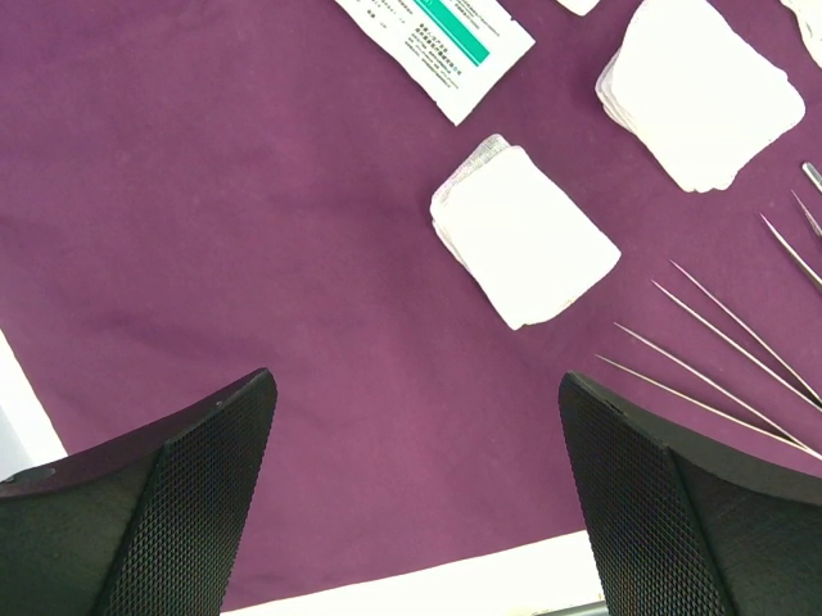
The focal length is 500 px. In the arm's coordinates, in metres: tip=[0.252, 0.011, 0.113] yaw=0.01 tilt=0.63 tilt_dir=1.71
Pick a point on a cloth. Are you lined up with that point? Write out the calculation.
Cloth: pixel (683, 84)
Where the gripper would land if it went straight down: (435, 307)
Error right in the image ≈ 0.096 m
Error up in the image ≈ 0.098 m
Image right, in the arm's axes = (cos(yaw), sin(yaw)) = (cos(0.01), sin(0.01)) = (1.000, 0.010)
Image up, in the arm's axes = (-sin(yaw), cos(yaw)) = (-0.010, 1.000)
Move = error right * image right + error up * image up = 0.096 * (1.000, 0.010) + 0.098 * (-0.010, 1.000) = (0.095, 0.099) m
New position = tip + move = (0.252, 0.011) + (0.095, 0.099) = (0.347, 0.110) m
Length of the move = sqrt(0.095^2 + 0.099^2) = 0.137 m
Lined up (within 0.02 m)? 0.137 >= 0.02, so no
